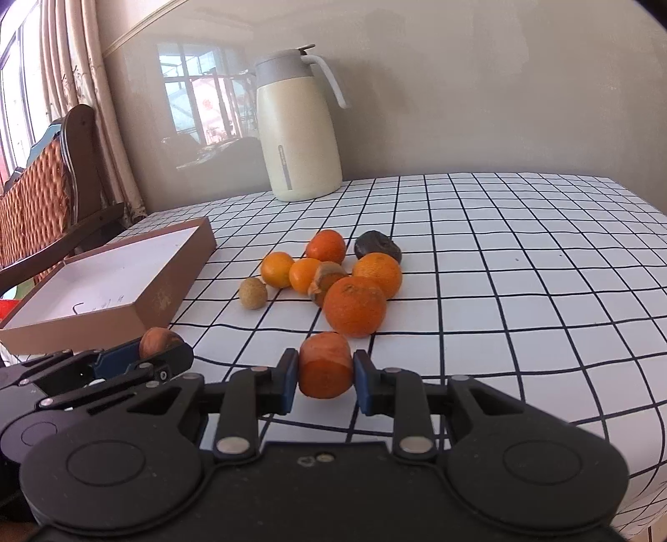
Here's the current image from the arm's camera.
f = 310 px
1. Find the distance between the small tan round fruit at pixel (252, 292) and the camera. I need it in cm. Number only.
25.7
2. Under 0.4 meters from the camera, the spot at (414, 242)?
Yes.
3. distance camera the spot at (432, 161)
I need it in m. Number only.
0.553
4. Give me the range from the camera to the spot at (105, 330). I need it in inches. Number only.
9.3
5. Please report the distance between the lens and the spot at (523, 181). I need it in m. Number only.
0.446
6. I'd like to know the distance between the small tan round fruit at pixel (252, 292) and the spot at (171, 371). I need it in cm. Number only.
10.3
